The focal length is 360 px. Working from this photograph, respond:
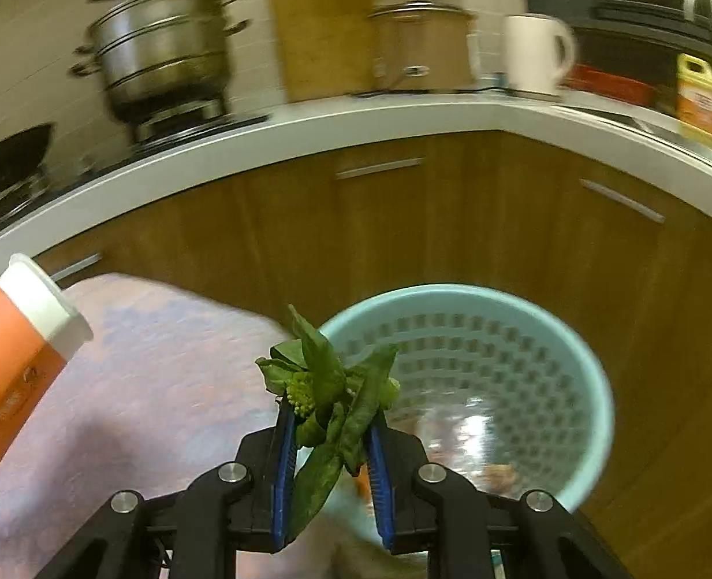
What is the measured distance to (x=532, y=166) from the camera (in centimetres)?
53.7

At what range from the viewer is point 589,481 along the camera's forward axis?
0.17m

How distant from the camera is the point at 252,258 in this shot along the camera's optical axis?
1.672 ft

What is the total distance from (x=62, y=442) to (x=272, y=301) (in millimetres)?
407

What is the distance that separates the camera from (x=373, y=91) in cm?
87.1

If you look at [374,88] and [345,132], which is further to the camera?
[374,88]

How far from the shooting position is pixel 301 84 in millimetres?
878

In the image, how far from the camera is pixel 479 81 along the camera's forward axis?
75.8 centimetres

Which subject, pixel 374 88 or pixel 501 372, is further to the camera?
pixel 374 88

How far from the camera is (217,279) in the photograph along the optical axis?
1.645ft

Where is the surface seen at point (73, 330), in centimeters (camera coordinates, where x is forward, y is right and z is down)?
(11.2, -11.6, 1.4)

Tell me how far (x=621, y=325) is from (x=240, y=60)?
1.06m

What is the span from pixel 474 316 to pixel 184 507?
13.68 inches

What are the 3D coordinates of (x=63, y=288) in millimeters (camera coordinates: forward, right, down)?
(381, -414, -13)

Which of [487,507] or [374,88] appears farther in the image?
[374,88]

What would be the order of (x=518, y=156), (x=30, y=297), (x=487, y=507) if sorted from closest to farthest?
1. (x=487, y=507)
2. (x=30, y=297)
3. (x=518, y=156)

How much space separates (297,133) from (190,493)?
0.46 m

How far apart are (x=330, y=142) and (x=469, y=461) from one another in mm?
452

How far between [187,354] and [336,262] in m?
0.37

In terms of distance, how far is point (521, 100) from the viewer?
65.7 centimetres

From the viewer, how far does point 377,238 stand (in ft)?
1.93

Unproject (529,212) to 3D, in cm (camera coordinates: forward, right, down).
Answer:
(58.4, 31.6, -14.5)

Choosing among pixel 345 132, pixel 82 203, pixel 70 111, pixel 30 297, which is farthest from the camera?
pixel 70 111
